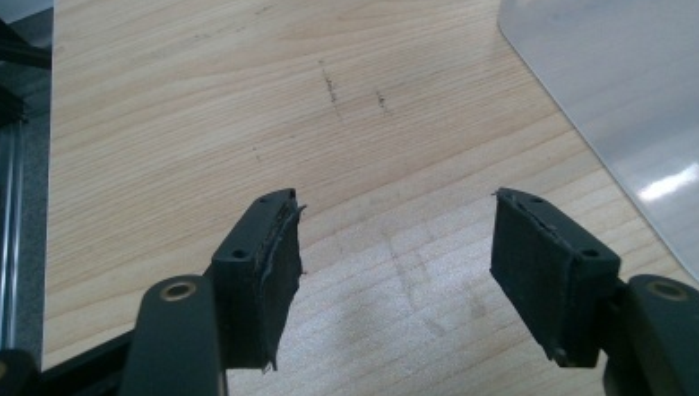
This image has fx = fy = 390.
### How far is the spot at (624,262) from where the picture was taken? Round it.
Around 5 in.

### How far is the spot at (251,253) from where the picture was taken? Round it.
Around 3 in.

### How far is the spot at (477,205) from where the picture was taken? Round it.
Around 6 in.

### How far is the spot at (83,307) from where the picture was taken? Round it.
Around 6 in.

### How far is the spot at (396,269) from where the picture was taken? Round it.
Around 6 in.

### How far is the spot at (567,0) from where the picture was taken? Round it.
Around 7 in.

